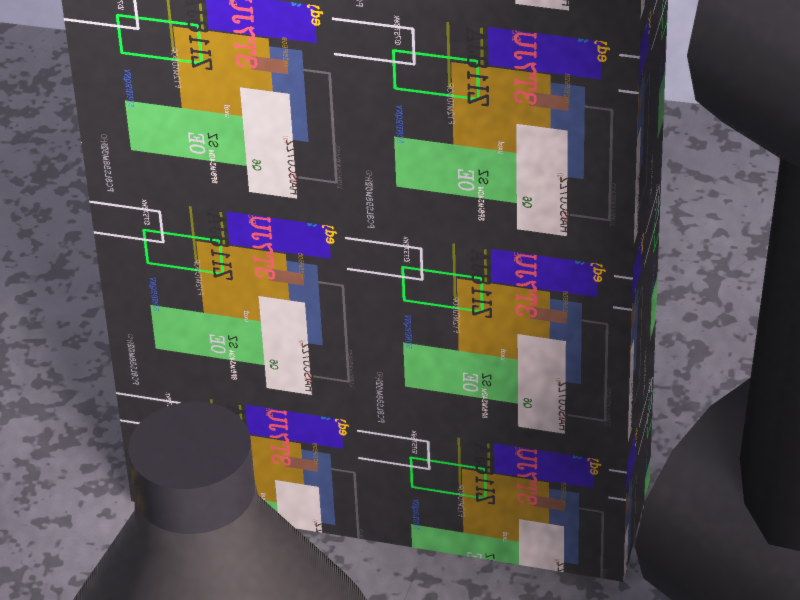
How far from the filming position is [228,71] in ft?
3.12

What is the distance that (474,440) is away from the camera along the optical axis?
41.04 inches

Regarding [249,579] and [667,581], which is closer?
[249,579]

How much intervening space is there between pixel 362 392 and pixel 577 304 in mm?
99

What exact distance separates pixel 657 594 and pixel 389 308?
0.522ft

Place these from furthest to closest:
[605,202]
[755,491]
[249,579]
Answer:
[605,202] → [755,491] → [249,579]

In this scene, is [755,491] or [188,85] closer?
[755,491]

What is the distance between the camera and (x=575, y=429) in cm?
102.6

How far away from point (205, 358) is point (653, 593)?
19.0 cm

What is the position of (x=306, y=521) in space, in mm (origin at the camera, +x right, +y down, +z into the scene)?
(-36, 85, 1095)

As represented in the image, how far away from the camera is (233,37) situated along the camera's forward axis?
3.091ft

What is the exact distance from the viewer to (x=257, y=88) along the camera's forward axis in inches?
37.58

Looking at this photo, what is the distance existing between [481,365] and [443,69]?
132 mm

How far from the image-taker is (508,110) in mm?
934

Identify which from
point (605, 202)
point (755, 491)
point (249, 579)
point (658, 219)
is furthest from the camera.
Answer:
point (658, 219)

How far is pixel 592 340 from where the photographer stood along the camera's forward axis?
0.99m

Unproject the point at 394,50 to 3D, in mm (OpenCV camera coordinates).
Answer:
(-2, -81, 929)

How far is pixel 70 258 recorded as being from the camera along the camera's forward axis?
122.1cm

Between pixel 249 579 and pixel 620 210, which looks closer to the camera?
pixel 249 579

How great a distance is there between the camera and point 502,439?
103.8cm

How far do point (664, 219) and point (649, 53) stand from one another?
303 millimetres

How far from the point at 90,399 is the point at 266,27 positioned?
0.882 feet

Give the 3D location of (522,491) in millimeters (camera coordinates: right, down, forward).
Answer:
(45, 71, 1054)
